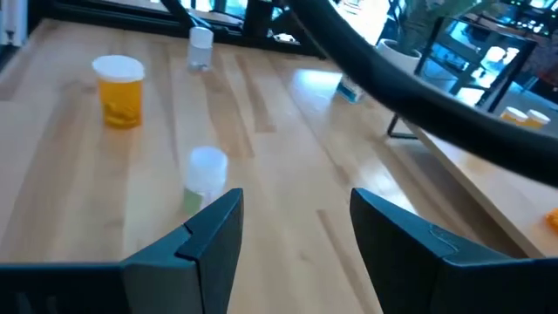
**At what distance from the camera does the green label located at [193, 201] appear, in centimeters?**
24.2 centimeters

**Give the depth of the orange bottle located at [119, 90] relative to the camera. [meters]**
0.290 meters

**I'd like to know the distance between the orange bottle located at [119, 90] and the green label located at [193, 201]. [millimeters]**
148 millimeters

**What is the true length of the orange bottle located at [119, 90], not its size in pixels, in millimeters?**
77 millimeters

